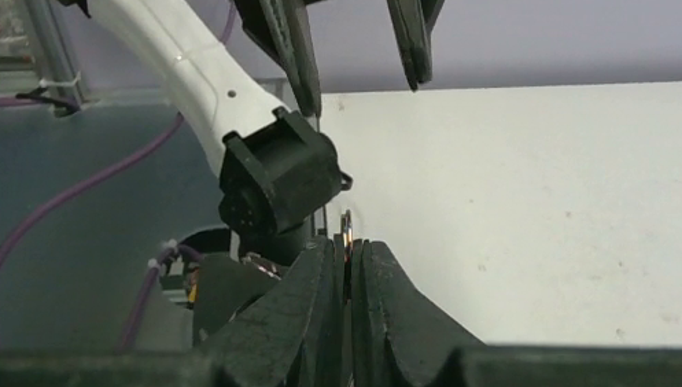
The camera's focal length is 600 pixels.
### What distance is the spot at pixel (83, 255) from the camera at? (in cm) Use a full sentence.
The estimated depth of the spot at pixel (83, 255) from the camera is 55.4 cm.

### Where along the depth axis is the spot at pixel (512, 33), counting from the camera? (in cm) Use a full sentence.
The camera sees the spot at pixel (512, 33) at a depth of 72.5 cm.

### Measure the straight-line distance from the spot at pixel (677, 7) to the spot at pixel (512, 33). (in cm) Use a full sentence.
Between the spot at pixel (677, 7) and the spot at pixel (512, 33), the distance is 20.7 cm.

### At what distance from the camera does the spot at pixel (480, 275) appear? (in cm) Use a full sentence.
The depth of the spot at pixel (480, 275) is 53.9 cm.

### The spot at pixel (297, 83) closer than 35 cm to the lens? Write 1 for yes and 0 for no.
1

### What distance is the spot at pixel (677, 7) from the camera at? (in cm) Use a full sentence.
The spot at pixel (677, 7) appears at a camera distance of 71.4 cm.

